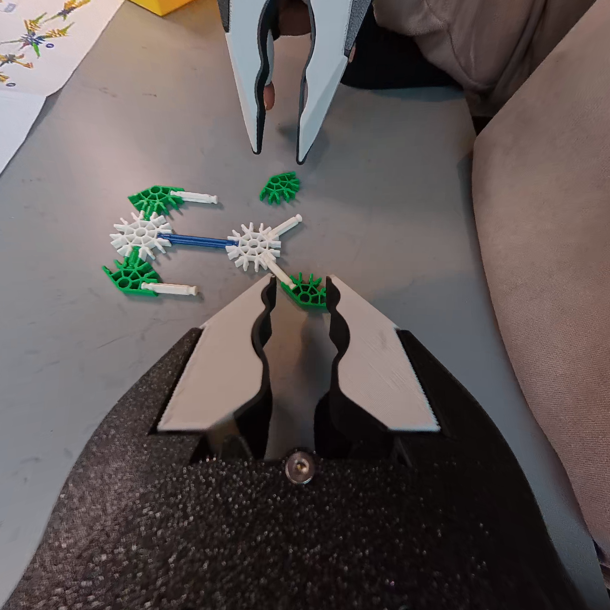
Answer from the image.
**Distance from camera to the grey table seen at column 379, row 204 minus distance to the green fan connector seen at column 307, row 292: what is it? Reply in plain English.**
Approximately 0.042 meters.

**Can you tell how far the blue rod seen at column 194, row 240 is from the camera? Reply in plain English.**
Roughly 0.176 meters.

**Which of the spot at column 517, row 447 and the spot at column 29, row 173 is at the greater distance from the camera? Reply in plain English.**
The spot at column 29, row 173 is further.

**how far is it the blue rod seen at column 194, row 240 to the green fan connector seen at column 307, row 292
Reply in plain English.**
roughly 0.085 meters

